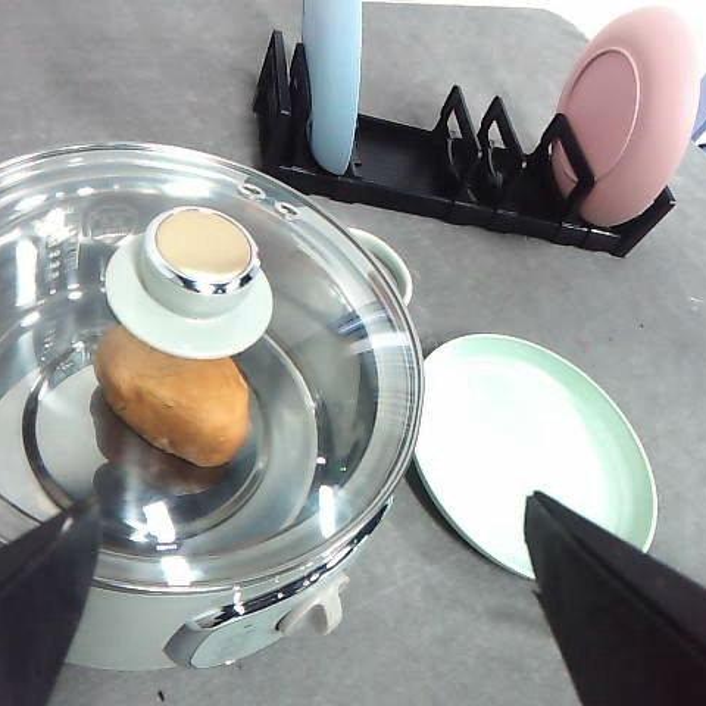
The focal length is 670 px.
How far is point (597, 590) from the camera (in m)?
0.099
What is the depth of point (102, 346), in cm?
35.6
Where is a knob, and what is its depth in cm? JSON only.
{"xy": [193, 272], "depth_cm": 26.0}
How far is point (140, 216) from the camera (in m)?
0.384
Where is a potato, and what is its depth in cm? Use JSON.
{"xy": [174, 399], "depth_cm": 33.6}
